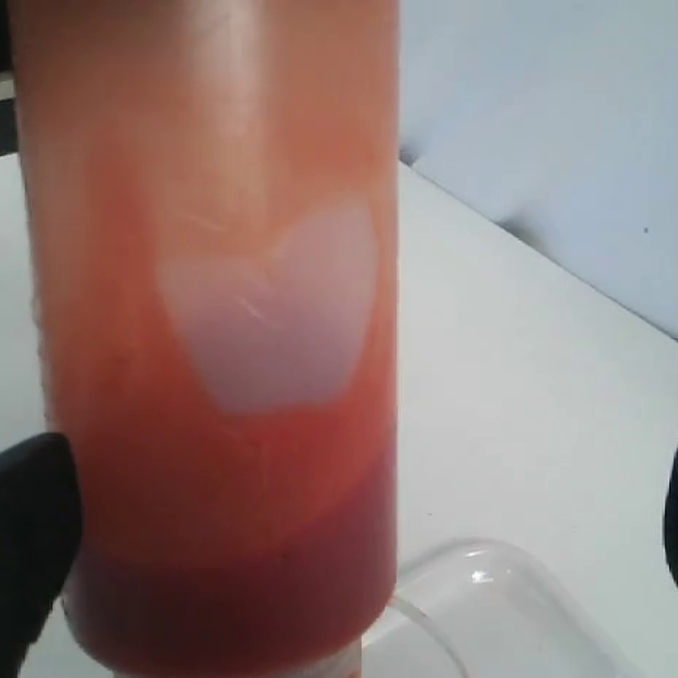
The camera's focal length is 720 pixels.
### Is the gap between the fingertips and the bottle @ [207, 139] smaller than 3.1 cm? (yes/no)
No

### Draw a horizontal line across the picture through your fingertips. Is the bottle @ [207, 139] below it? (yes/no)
No

